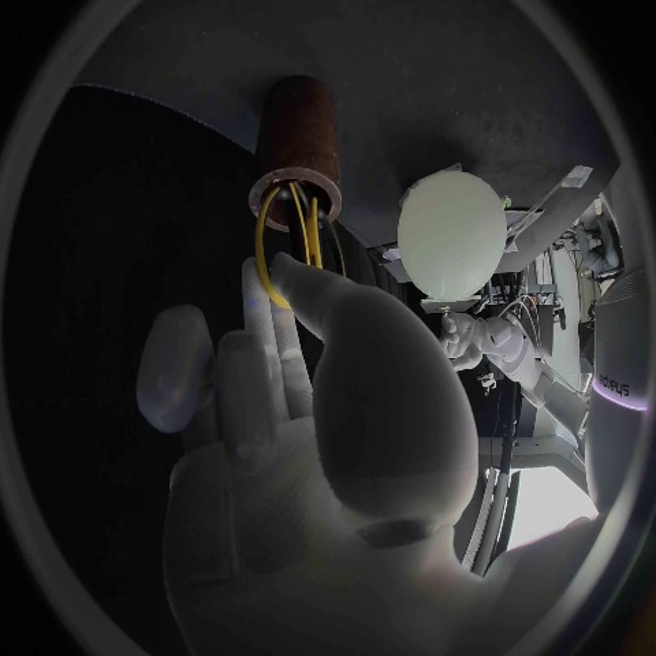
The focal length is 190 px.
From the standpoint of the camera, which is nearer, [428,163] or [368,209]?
[428,163]

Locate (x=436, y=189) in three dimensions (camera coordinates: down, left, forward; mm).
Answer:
(-150, -154, 196)

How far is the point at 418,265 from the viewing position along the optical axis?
0.246 metres

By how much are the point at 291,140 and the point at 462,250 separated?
24.0 cm

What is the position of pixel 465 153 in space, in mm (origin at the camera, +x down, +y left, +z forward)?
(-198, -203, 170)

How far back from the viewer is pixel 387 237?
44.3 cm

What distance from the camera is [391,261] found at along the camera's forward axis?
1.907ft

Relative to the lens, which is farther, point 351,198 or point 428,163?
point 351,198

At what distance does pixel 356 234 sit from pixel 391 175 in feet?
0.644

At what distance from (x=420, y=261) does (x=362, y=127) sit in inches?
6.69

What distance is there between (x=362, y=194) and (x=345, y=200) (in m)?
0.036

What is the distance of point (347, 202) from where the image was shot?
326 mm

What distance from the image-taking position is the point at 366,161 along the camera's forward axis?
23.2 centimetres

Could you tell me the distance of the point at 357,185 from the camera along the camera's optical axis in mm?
279

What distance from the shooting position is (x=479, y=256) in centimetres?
19.8

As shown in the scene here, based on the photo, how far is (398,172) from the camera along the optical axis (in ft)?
0.786

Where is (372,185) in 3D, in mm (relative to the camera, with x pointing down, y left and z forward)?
(-195, -85, 274)

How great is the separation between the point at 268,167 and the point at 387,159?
0.192 metres

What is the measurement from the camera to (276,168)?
0.124 metres

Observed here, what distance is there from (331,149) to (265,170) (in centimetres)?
6.0
